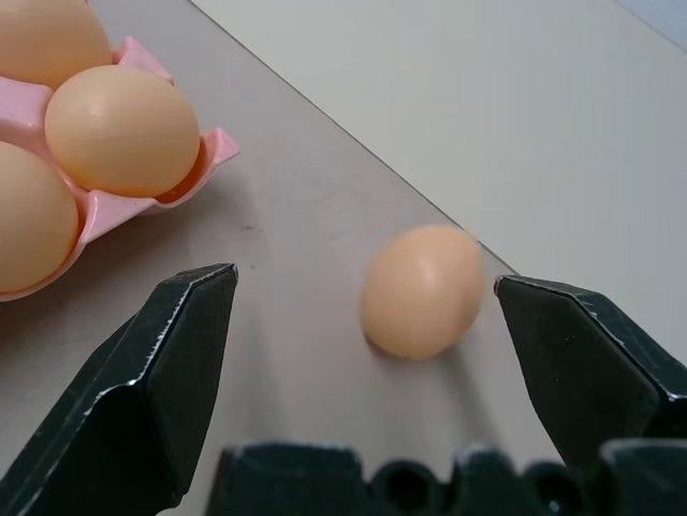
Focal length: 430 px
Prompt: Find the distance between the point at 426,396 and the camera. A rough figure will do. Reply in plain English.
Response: Along the camera's viewing axis, the point at 426,396 is 14 centimetres out.

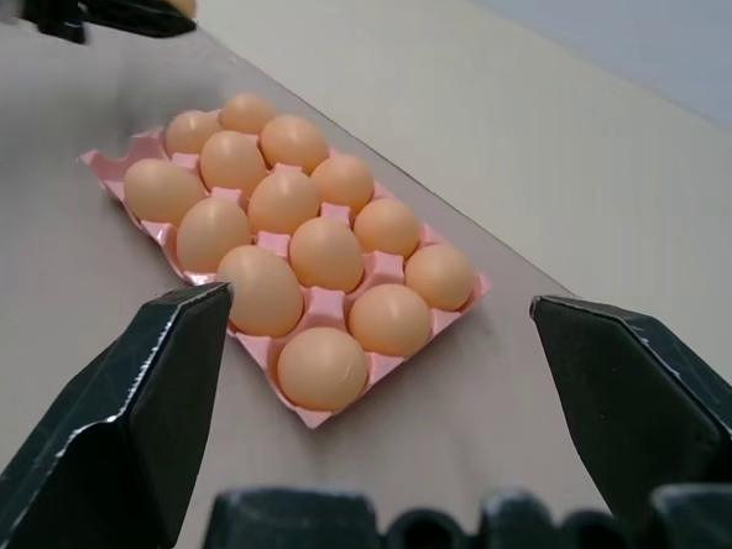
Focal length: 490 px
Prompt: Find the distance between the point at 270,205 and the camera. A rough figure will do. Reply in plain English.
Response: Along the camera's viewing axis, the point at 270,205 is 28 centimetres out.

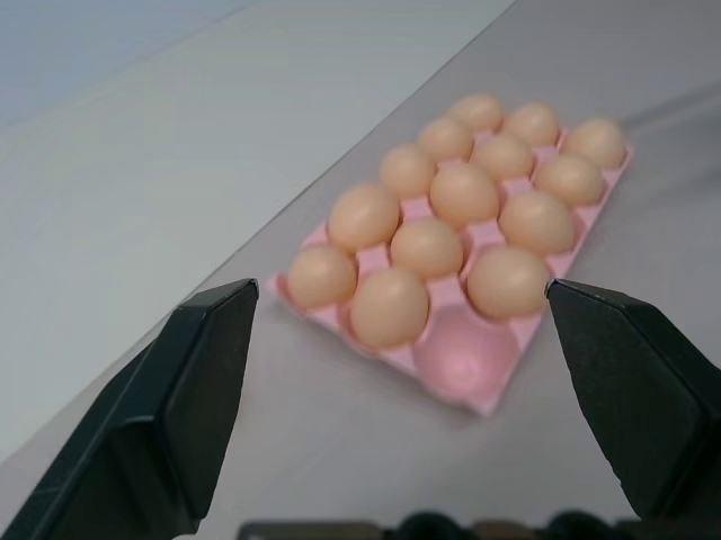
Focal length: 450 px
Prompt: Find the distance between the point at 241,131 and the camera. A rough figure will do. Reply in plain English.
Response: Along the camera's viewing axis, the point at 241,131 is 42 centimetres out.

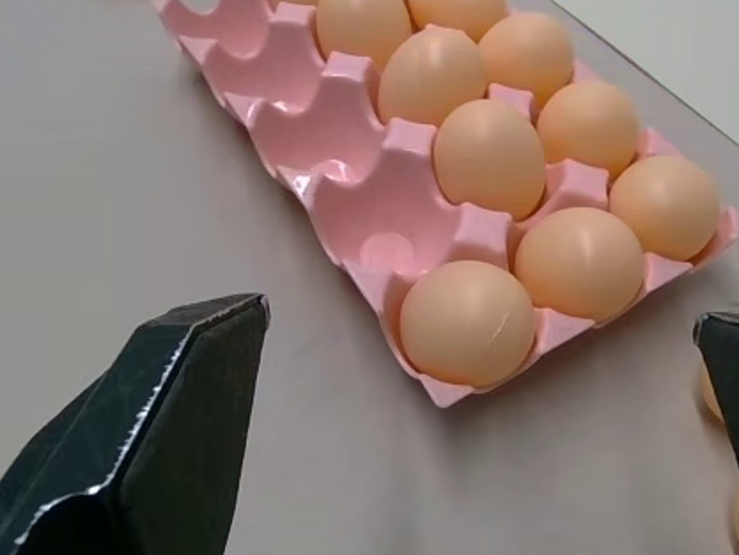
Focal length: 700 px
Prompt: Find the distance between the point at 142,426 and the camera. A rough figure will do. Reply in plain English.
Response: Along the camera's viewing axis, the point at 142,426 is 6 centimetres out.

